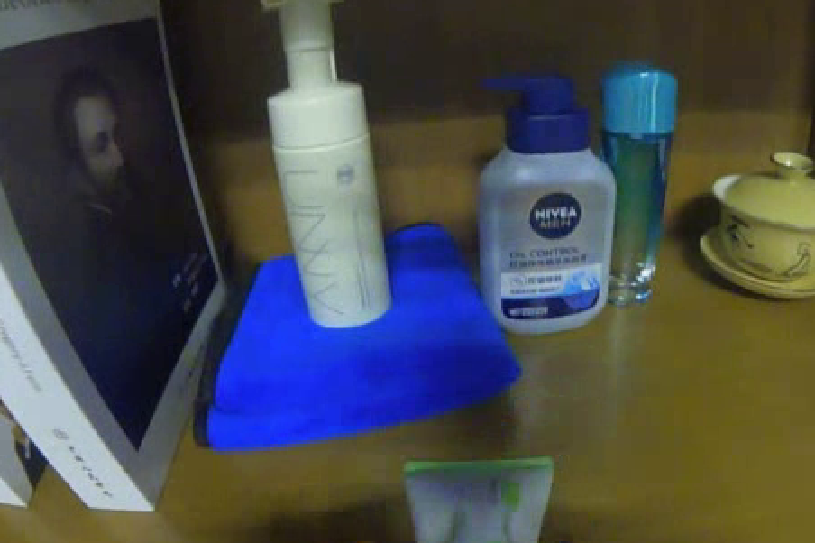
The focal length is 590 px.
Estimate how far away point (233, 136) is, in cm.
30.2
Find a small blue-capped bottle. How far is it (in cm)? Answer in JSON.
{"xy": [637, 85], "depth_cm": 23.2}
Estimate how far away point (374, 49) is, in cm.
28.6
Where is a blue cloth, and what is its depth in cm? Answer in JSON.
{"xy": [316, 383], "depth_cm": 23.4}
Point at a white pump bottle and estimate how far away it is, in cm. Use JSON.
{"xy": [323, 163], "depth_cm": 23.0}
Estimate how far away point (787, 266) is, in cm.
28.4
